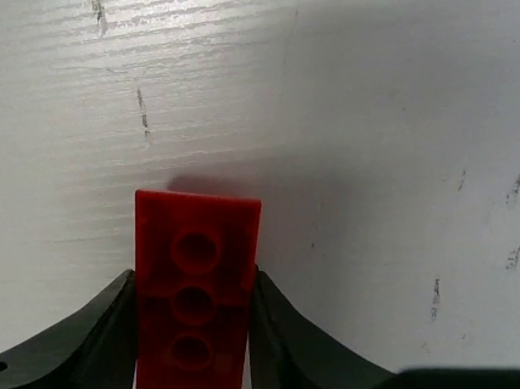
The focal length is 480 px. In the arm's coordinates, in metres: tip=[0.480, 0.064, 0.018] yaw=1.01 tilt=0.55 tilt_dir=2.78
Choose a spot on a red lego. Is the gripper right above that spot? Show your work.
Red lego: at (195, 255)
Where the gripper would land: (195, 282)
Offset right in the picture: about 0.003 m
Offset up in the picture: about 0.017 m
Picture right, in the arm's axes = (cos(yaw), sin(yaw)) = (cos(1.01), sin(1.01)) = (0.532, 0.847)
Picture up, in the arm's axes = (-sin(yaw), cos(yaw)) = (-0.847, 0.532)
Move = offset right * picture right + offset up * picture up = 0.003 * (0.532, 0.847) + 0.017 * (-0.847, 0.532) = (-0.013, 0.012) m
Goal = tip + move = (0.480, 0.064) + (-0.013, 0.012) = (0.467, 0.076) m
Length of the move = sqrt((-0.013)^2 + 0.012^2) = 0.018 m
Lined up (within 0.02 m)? 0.018 < 0.02, so yes
